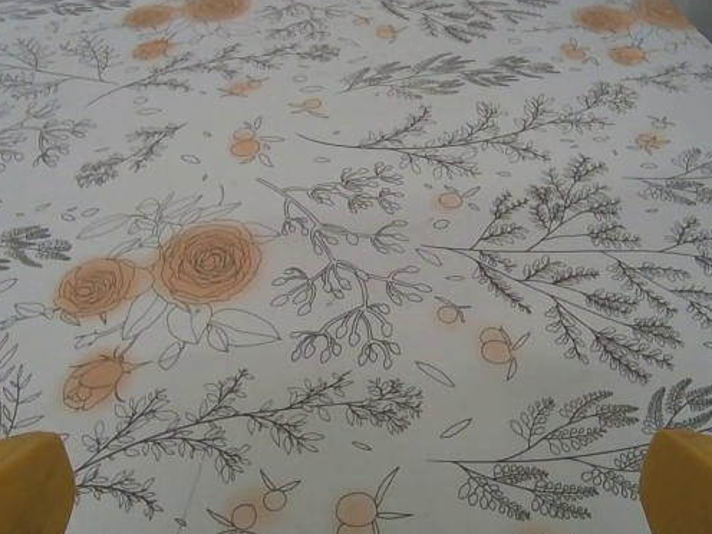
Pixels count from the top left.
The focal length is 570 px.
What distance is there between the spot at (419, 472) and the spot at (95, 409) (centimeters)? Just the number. 10.0
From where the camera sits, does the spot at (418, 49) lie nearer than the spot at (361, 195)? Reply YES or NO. NO.
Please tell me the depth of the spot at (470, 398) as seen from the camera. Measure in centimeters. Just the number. 17.4
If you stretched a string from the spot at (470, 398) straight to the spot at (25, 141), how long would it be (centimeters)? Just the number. 22.9
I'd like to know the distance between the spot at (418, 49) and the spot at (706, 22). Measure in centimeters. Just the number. 25.7
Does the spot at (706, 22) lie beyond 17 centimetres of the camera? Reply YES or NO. YES.
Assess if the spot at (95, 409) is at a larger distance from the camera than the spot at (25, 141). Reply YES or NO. NO.
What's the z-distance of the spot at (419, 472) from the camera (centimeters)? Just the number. 16.0
